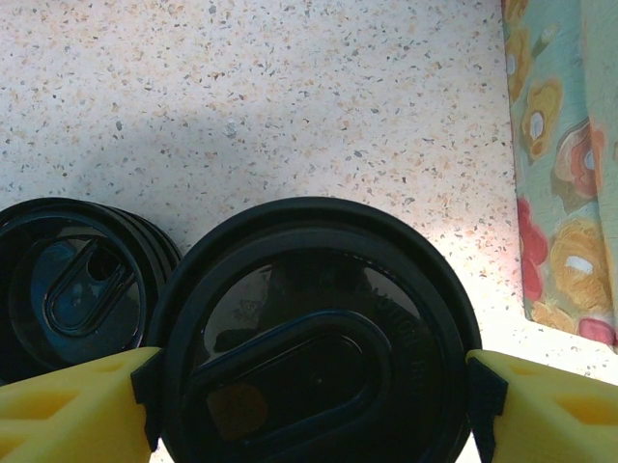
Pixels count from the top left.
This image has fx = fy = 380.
> how much further is the spot at pixel (260, 96) than the black lid at (309, 328) from the cam
Report lengths in inches.
4.7
> From where the camera is, is the spot at pixel (567, 41) the more distant one compared to the spot at pixel (586, 396)? (yes/no)
Yes
> Can you tell how far the open pale-green flowered bag at (560, 173) is from the camera? Report lengths in inches.
6.6
> Range to the spot at pixel (525, 380)? Report lengths in inches.
2.8
> What is the depth value of the spot at pixel (450, 259)? Report lengths in inches.
8.2
> please estimate depth for the spot at pixel (302, 436)
Report lengths in inches.
3.7
> Under 4 inches from the camera, the spot at pixel (504, 14)? (yes/no)
No
